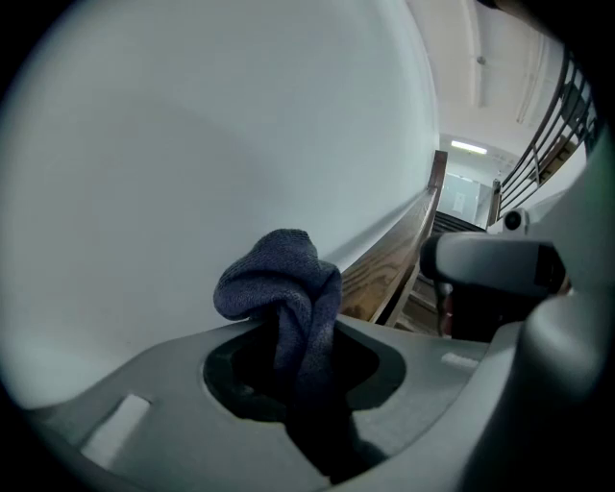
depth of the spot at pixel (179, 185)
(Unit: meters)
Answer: About 0.065 m.
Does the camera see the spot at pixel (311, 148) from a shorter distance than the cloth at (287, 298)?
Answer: No.
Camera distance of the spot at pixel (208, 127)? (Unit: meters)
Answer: About 0.063 m.
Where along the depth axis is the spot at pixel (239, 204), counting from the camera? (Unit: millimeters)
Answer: About 96 mm.
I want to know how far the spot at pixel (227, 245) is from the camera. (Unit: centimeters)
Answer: About 10.0 cm.
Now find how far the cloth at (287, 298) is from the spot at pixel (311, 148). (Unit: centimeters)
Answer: About 12.6 cm.
